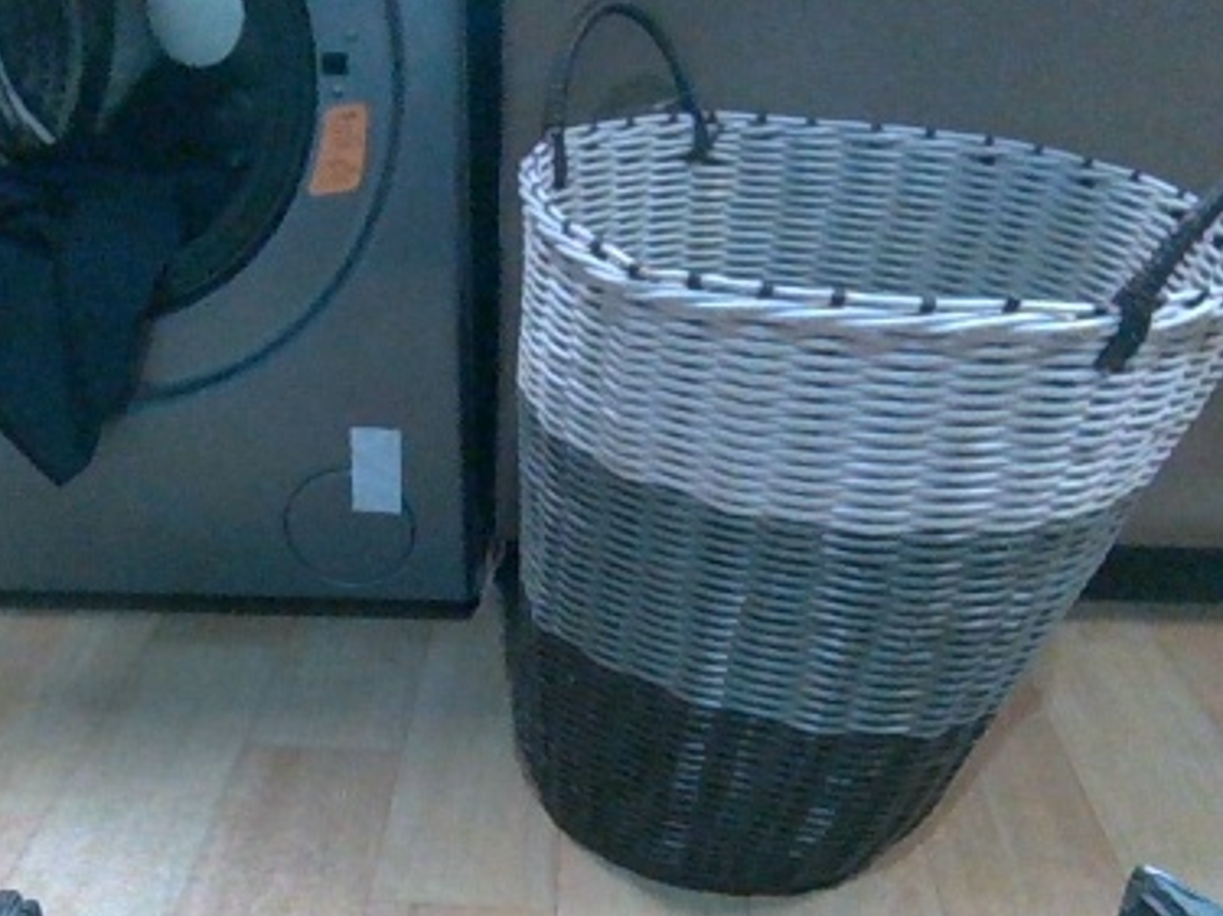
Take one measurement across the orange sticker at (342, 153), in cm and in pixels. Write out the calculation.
Physical size ≈ 6.3 cm
Opposite edges: (334, 194), (352, 105)
Apparent size = sqrt((352 - 334)^2 + (194 - 105)^2) = 91 px
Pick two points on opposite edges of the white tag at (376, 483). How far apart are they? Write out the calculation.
Physical size ≈ 7.5 cm
Opposite edges: (376, 428), (376, 513)
Apparent size = 513 - 428 = 85 px
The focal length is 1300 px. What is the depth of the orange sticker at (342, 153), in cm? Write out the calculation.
Distance = focal length * physical size / apparent size = 1300 * 6.3 / 91 = 90.0 cm
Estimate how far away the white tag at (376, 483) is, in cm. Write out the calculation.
Distance = focal length * physical size / apparent size = 1300 * 7.5 / 85 = 114.7 cm
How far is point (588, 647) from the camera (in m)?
0.841
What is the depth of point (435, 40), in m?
0.899
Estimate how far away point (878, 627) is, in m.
0.736
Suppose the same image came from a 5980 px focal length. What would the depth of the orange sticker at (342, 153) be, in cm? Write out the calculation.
Distance = focal length * physical size / apparent size = 5980 * 6.3 / 91 = 414.0 cm
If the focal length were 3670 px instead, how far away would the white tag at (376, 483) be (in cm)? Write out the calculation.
Distance = focal length * physical size / apparent size = 3670 * 7.5 / 85 = 323.8 cm
